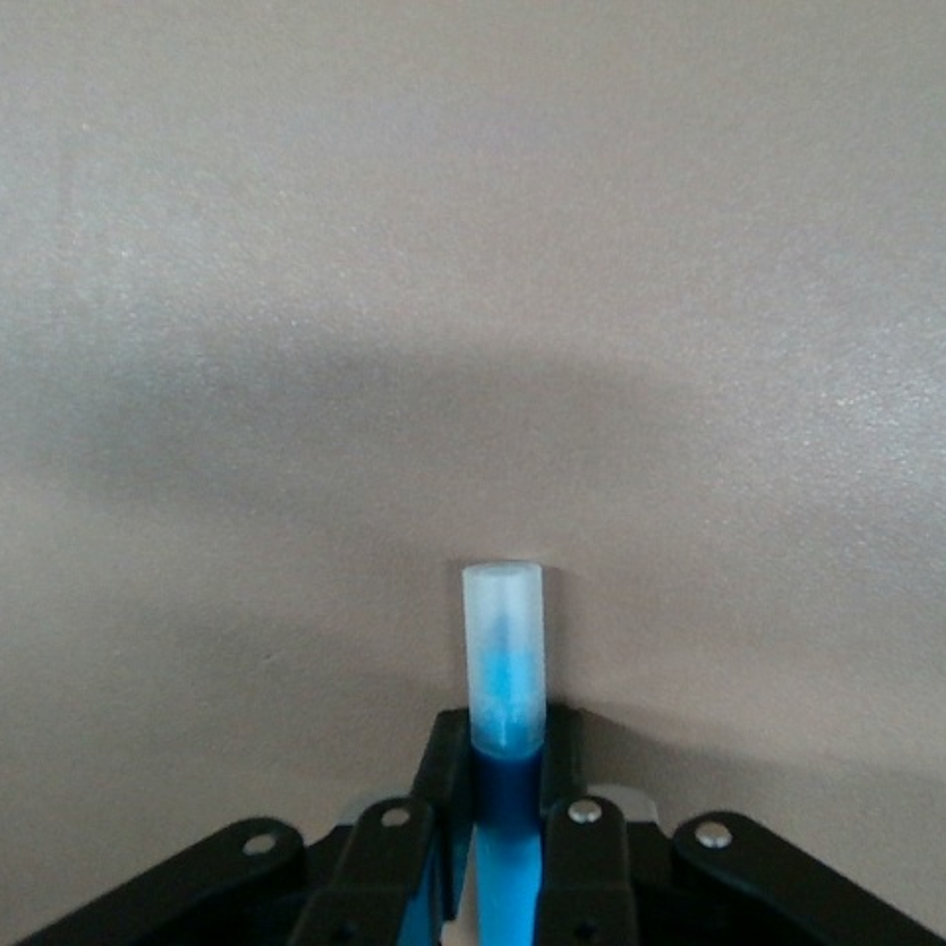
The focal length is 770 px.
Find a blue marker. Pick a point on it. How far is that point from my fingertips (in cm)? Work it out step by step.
Where the fingertips would meet: pixel (508, 753), depth ≈ 16.4 cm
Blue marker: pixel (503, 590), depth ≈ 14.1 cm
Ahead = object depth - fingertip depth = 14.1 - 16.4 = -2.3 cm
Right of the fingertips ≈ 0.1 cm
Down from the fingertips ≈ -3.9 cm
Straight-line distance = √(ahead² + right² + down²) = √((-2.3)² + 0.1² + (-3.9)²) = 4.5 cm
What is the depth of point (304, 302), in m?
0.152
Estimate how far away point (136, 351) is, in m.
0.155
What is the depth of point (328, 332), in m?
0.152
